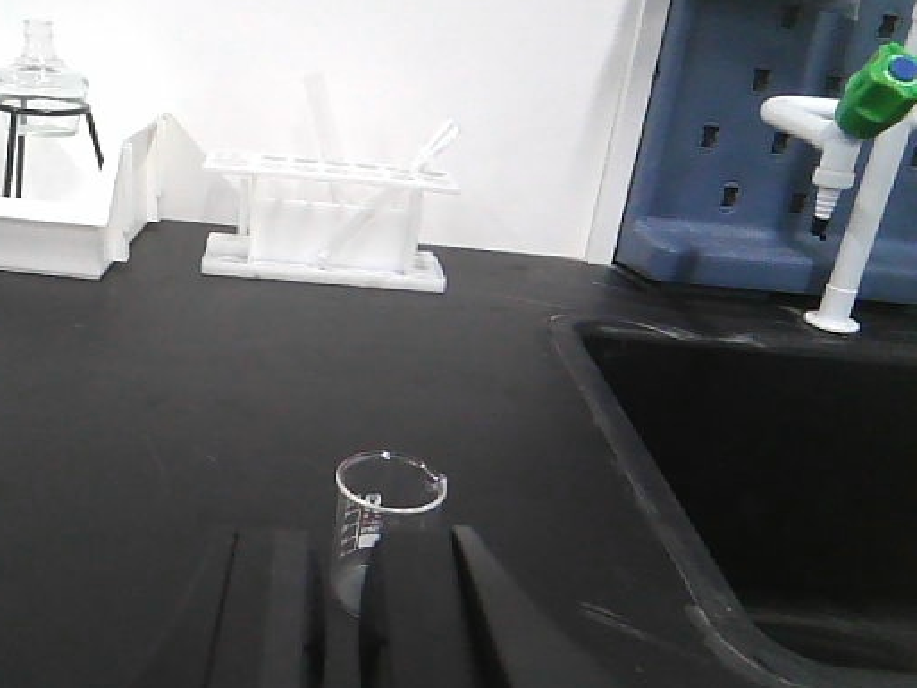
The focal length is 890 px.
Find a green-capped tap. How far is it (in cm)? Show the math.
Pixel: (880, 93)
Endpoints: (857, 72), (903, 117)
Size in pixels = sqrt((903 - 857)^2 + (117 - 72)^2) = 64 px
Physical size ≈ 3.9 cm
Depth = focal length * physical size / size in pixels = 890 * 3.9 / 64 = 54.2 cm
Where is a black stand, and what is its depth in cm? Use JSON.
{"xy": [18, 106], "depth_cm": 72.3}
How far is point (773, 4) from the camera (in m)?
0.806
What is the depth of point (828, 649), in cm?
81.3
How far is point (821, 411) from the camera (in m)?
0.764
